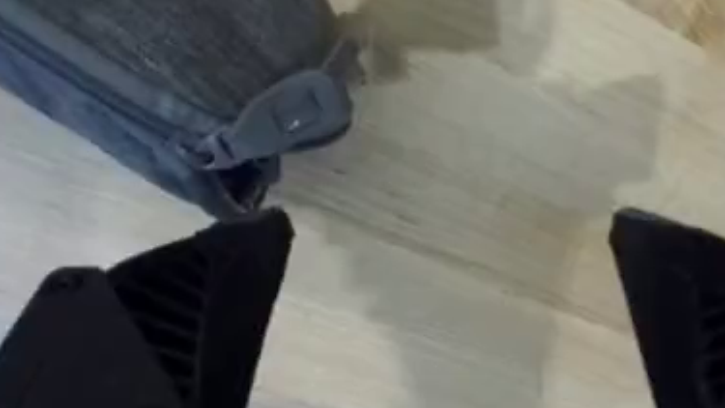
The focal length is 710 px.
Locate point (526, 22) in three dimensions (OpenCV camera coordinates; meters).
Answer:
(0.066, -0.073, 0.276)

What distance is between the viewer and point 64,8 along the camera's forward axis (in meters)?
0.185

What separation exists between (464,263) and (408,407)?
8.4 centimetres

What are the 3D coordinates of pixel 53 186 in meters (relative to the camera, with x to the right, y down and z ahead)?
(-0.121, -0.007, 0.295)

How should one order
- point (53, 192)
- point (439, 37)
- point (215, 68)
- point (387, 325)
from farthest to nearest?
point (387, 325), point (53, 192), point (439, 37), point (215, 68)

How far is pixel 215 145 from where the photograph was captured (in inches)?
7.84

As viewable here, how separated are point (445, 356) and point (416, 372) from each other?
0.016 metres

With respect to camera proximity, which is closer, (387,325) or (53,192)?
(53,192)

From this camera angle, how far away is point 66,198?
0.298 meters

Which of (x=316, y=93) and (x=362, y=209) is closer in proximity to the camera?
(x=316, y=93)

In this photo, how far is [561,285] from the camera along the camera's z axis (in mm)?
329

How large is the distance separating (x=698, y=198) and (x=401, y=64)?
154 mm

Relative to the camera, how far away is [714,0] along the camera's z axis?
0.275 meters

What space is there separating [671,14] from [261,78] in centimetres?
17.5

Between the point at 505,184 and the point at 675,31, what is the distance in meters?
0.096

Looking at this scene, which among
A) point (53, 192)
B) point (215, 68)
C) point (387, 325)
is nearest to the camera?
point (215, 68)

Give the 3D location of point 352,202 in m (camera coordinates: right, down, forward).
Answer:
(-0.004, -0.001, 0.305)

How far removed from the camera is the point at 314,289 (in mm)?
322

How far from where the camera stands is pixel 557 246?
1.052 feet

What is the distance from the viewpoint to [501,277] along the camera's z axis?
325mm

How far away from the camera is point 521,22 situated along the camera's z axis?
0.275m

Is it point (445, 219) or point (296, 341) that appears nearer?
point (445, 219)
